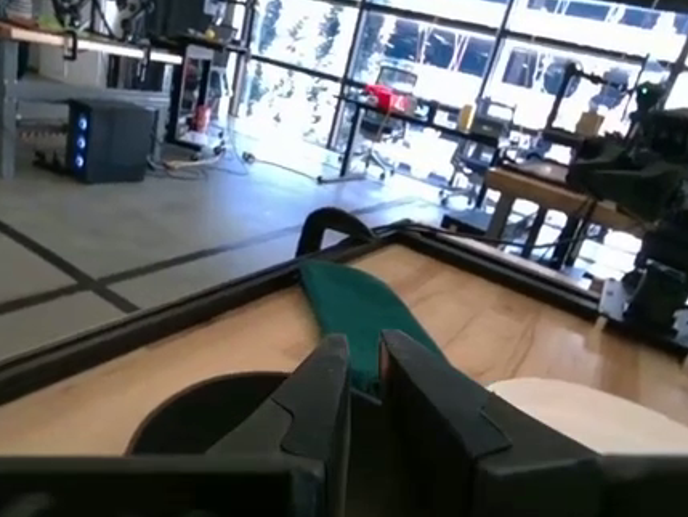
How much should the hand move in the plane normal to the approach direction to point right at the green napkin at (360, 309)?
37 millimeters right / 169 millimeters down
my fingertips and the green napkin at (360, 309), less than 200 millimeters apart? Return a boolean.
false
